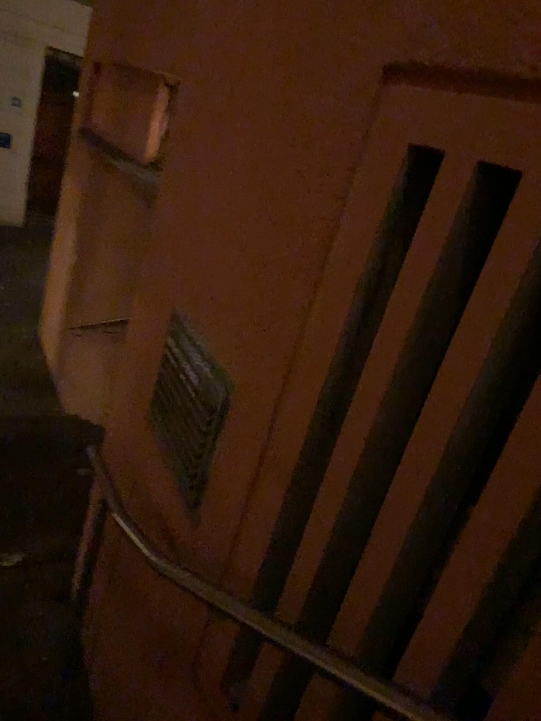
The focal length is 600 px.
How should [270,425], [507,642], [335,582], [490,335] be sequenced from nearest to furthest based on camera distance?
1. [490,335]
2. [507,642]
3. [335,582]
4. [270,425]

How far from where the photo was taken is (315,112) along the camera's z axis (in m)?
1.12

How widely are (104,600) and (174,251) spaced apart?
1260 millimetres

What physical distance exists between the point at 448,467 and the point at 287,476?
1.13 ft

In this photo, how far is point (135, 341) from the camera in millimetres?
2057

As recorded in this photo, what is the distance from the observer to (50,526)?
9.35 feet

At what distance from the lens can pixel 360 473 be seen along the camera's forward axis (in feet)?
3.29

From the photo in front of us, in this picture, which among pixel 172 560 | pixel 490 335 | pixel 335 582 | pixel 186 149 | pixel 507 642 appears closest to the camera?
pixel 490 335

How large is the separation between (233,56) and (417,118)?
81 centimetres

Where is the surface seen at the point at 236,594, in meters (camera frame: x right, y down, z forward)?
(-0.06, 0.47, 1.16)

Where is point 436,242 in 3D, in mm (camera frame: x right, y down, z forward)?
(240, -159, 858)

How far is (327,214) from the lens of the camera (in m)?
1.06

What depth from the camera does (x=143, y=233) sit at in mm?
4324

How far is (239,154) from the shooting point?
143cm

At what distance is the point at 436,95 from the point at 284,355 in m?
0.51

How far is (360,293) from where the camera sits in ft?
3.30

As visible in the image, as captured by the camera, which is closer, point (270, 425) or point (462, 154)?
point (462, 154)

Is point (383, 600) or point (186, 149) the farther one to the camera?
point (186, 149)

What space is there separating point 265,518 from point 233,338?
397mm

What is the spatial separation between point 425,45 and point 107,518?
6.43 ft

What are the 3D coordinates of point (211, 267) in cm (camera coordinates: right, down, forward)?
(-15, -22, 152)

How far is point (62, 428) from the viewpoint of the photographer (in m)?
3.78

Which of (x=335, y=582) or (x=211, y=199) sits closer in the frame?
(x=335, y=582)
